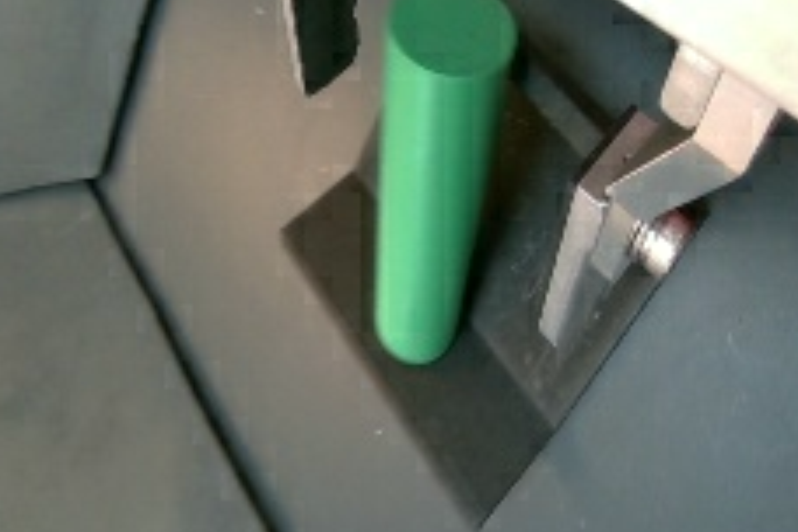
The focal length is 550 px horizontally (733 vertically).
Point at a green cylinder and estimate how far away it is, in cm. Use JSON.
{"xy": [449, 40], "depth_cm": 13.2}
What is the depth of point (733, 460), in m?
0.175
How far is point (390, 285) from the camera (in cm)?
18.3
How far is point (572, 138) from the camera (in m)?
0.139
